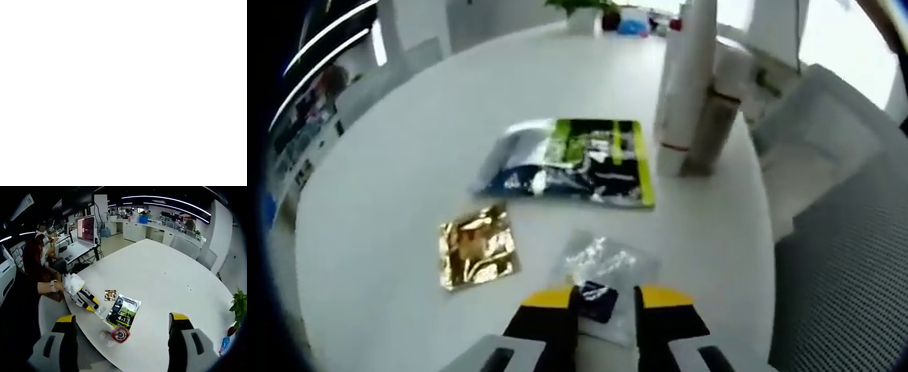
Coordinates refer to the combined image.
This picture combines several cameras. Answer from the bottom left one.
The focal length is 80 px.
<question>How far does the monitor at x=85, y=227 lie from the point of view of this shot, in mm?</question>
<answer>It's about 514 millimetres away.</answer>
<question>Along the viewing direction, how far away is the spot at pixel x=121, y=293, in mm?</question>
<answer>422 millimetres or so.</answer>
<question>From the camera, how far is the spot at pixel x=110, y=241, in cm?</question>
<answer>Depth: 280.6 centimetres.</answer>
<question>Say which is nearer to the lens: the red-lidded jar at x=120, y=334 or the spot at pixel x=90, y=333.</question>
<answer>Looks like the red-lidded jar at x=120, y=334.</answer>
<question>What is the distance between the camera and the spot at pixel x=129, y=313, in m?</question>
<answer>About 0.339 metres from the camera.</answer>
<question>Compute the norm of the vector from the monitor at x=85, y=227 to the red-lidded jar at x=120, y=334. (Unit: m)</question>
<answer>Estimated: 0.711 metres.</answer>
